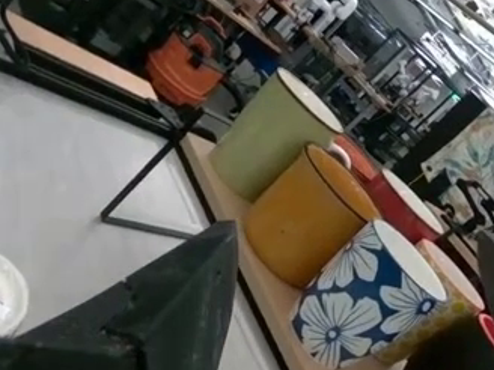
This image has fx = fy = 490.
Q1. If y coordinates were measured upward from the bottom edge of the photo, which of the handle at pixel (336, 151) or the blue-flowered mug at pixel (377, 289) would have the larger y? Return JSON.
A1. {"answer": "the handle"}

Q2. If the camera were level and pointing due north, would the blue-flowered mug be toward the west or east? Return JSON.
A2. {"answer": "east"}

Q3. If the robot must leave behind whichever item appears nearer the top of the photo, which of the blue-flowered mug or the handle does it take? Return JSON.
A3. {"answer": "the blue-flowered mug"}

